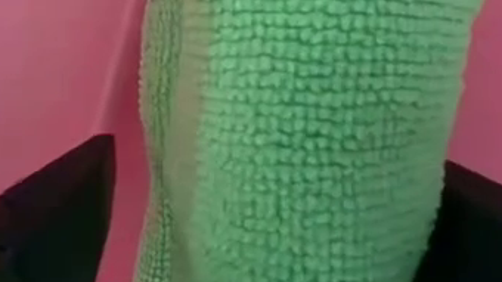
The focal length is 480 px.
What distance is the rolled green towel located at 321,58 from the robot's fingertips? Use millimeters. 53 millimeters.
